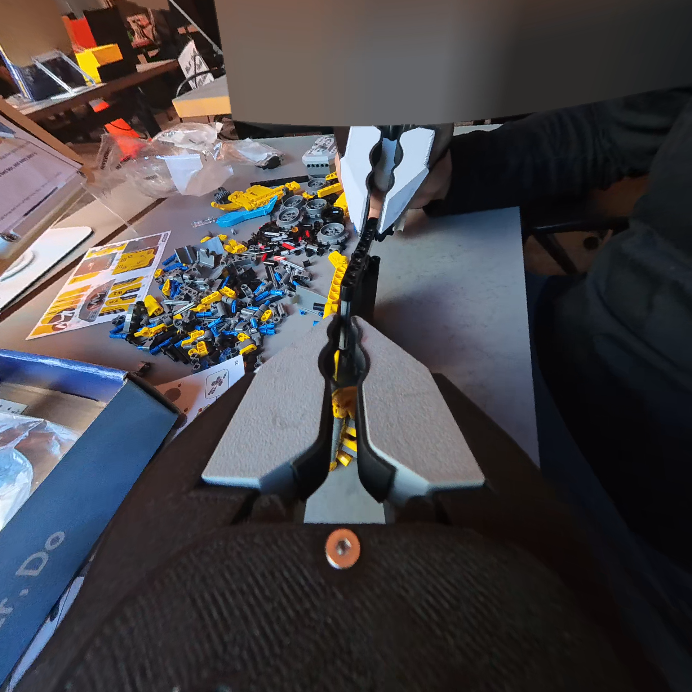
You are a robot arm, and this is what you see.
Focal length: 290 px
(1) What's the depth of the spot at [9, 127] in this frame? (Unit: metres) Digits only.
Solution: 0.406
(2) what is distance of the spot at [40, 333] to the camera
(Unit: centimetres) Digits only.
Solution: 33.1
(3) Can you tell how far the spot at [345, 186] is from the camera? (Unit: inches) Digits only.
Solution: 8.3
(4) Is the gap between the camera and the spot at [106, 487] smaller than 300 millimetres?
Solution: Yes
